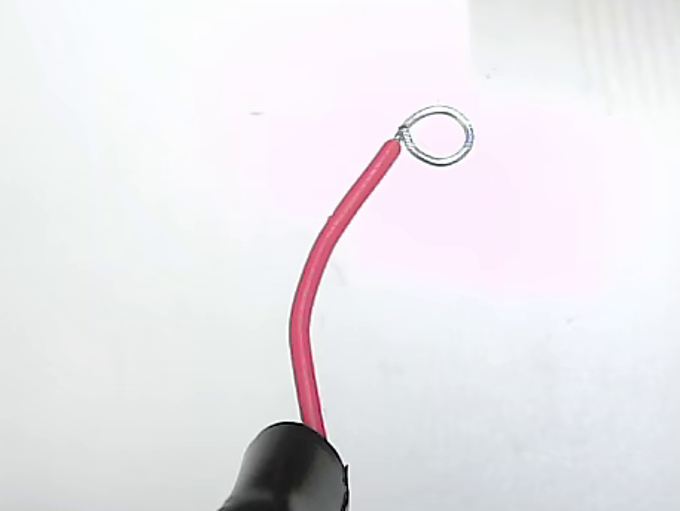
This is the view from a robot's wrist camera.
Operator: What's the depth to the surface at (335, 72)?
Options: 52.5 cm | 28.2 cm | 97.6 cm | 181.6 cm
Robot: 28.2 cm
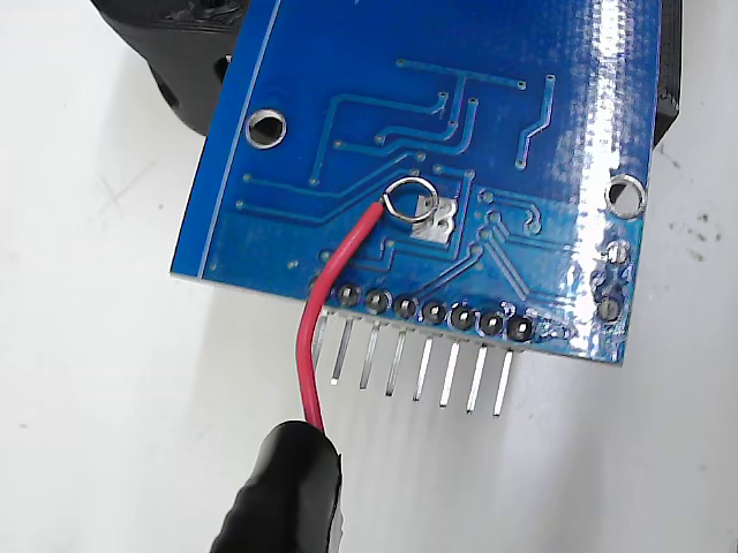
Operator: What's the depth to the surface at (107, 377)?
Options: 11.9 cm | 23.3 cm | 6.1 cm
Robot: 23.3 cm
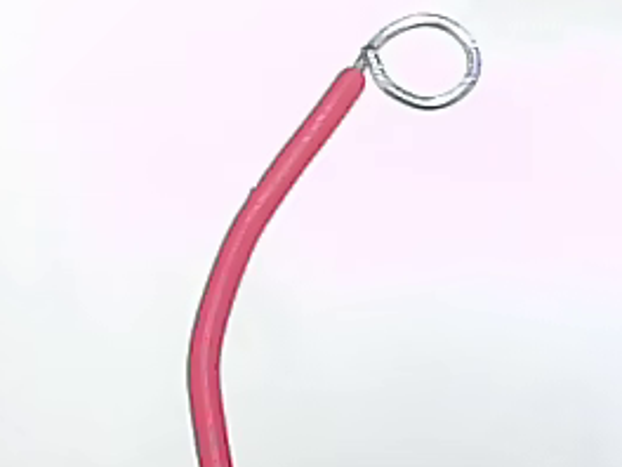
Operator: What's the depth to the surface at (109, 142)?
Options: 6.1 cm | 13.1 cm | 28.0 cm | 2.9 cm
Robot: 28.0 cm
